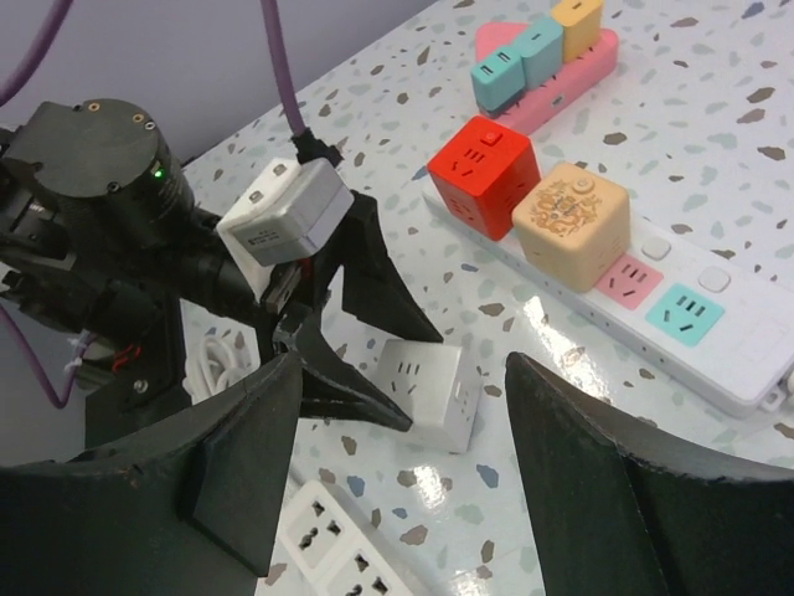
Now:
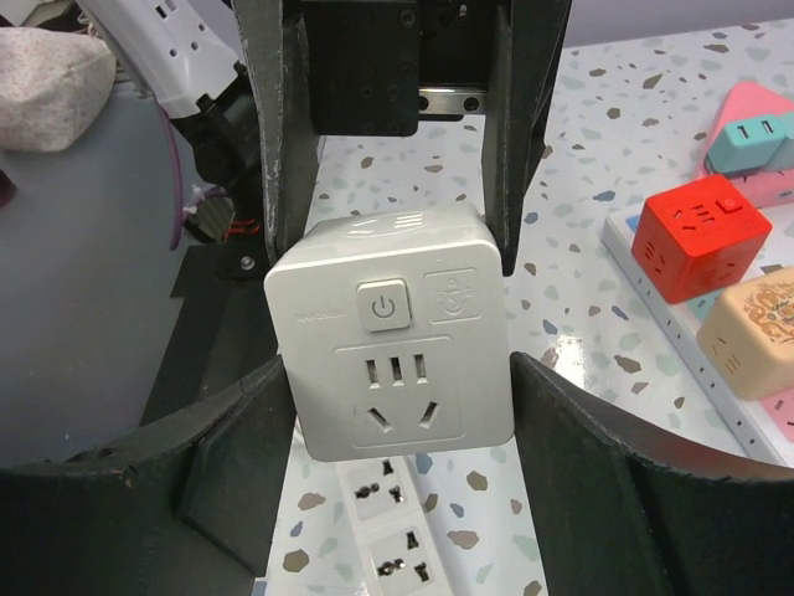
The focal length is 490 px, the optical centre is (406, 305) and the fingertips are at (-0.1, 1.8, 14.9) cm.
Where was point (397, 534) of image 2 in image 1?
[347, 564]
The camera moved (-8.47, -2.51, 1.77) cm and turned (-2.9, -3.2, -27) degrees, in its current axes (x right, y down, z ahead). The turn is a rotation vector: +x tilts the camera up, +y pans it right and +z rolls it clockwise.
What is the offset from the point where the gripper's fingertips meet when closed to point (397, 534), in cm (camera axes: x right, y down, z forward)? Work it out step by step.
Same point in image 1: (347, 564)
Lens distortion: small
With the camera's turn undone = (347, 564) rotated by (2.9, 3.2, 27) degrees = (273, 485)
Parallax in x = 273 - 397 = -124 px
Pixels from centre = 273 - 406 = -133 px
Depth = (focal length * move right - pixels from centre * move ahead) / parallax = (490 * (-8.47) - (-133) * 1.77) / (-124) = (-4150.3 - (-235.41)) / (-124) = -3914.89 / (-124) = 31.6 cm
Right of the camera = (x - centre x) * depth / focal length = (397 - 406) * 31.6 / 490 = -0.6 cm
Down from the camera = (y - centre y) * depth / focal length = (534 - 305) * 31.6 / 490 = 14.8 cm
From the fingertips = (right, down, depth) - fingertips = (-0.6, 14.8, 31.6) - (-0.1, 1.8, 14.9) = (-0.5, 13.0, 16.7) cm
Between the fingers? no
